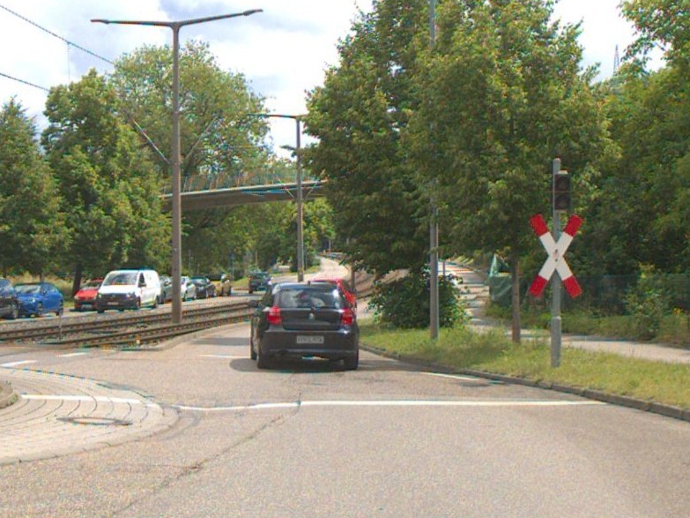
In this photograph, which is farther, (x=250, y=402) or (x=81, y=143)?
(x=81, y=143)

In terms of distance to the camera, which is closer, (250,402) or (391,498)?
(391,498)

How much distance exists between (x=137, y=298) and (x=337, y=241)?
28.9 m

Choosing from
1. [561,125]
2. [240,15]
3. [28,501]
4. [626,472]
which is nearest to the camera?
[28,501]

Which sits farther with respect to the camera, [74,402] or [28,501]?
[74,402]

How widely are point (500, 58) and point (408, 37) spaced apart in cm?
967

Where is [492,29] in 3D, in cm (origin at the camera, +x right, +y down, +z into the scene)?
(265, -396, 2616)

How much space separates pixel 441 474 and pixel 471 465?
1.97 ft

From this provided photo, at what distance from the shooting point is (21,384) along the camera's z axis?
19030 mm

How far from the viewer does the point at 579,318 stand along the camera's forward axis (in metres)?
33.2

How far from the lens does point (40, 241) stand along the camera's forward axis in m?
67.0

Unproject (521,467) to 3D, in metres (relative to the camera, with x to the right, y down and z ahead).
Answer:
(1.50, 1.69, 12.20)

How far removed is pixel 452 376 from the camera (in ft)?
75.3

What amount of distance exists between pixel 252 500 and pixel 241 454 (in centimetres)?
257

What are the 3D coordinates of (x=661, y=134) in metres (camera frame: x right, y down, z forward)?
(8.10, -3.03, 37.24)

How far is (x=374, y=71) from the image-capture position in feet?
115

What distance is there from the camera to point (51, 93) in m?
78.8

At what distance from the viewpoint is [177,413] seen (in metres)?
16.6

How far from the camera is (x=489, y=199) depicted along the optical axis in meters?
27.5

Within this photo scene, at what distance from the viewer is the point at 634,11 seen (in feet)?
112

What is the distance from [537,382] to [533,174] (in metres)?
5.19

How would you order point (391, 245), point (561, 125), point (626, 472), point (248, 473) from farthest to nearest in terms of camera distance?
1. point (391, 245)
2. point (561, 125)
3. point (626, 472)
4. point (248, 473)

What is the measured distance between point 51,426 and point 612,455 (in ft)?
17.9
